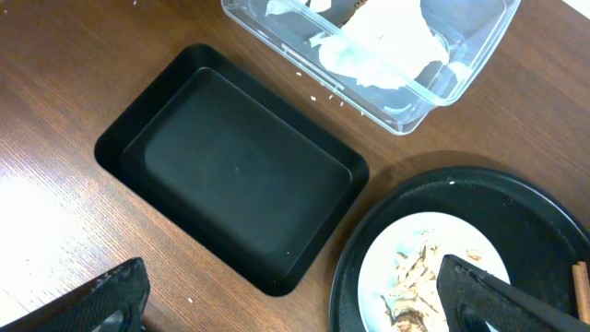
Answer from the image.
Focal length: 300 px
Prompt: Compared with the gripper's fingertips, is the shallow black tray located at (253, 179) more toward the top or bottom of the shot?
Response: Top.

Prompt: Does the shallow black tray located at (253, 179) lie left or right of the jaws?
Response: Left.

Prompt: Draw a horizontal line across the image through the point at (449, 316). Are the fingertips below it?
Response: No.

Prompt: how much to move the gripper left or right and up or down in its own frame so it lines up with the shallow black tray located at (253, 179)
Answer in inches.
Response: Left 2.1 in, then down 4.2 in.

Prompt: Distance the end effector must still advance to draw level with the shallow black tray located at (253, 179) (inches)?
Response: 10.2 in.

